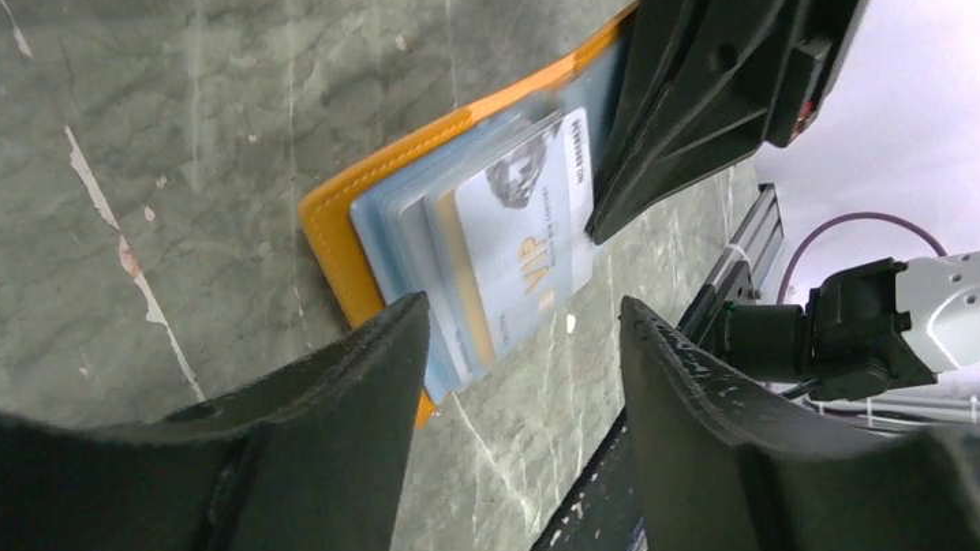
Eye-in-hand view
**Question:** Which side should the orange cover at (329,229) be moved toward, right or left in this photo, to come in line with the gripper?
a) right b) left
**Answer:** a

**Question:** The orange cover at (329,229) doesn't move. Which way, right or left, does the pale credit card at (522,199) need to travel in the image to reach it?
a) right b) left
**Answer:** b

